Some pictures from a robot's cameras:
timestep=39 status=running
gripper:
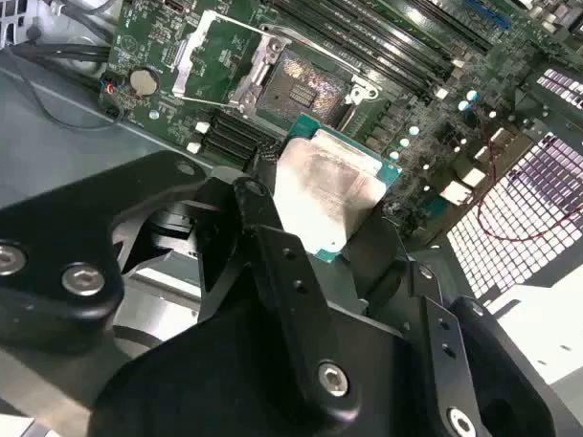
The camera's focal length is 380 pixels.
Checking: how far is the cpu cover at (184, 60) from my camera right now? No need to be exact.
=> 24 centimeters
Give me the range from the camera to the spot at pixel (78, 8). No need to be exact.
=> 28 centimeters
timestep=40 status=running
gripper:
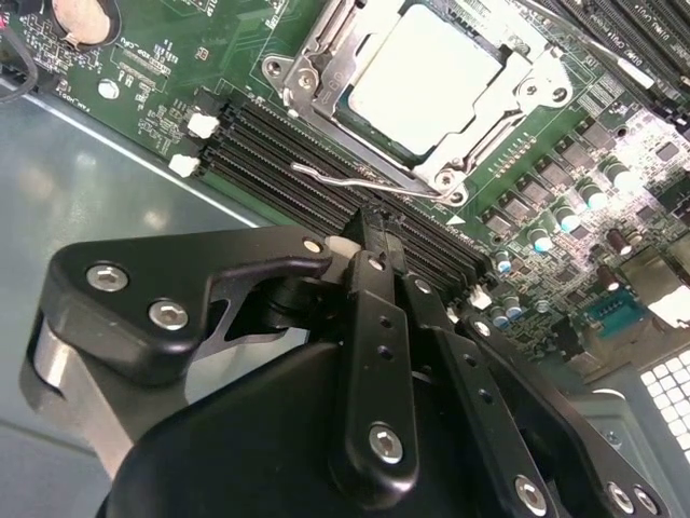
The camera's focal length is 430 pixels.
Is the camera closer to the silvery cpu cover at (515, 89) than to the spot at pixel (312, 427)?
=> No
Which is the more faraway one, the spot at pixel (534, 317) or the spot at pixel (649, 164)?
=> The spot at pixel (534, 317)
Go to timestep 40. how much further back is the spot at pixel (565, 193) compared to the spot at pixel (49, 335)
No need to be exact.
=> 12 centimeters
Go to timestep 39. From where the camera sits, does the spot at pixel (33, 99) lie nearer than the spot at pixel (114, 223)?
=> No
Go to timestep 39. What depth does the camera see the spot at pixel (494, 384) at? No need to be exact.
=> 9 centimeters
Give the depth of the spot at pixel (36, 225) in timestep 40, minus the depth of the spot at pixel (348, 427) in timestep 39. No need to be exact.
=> 14 centimeters
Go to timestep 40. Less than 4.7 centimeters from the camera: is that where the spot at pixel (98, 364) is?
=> No
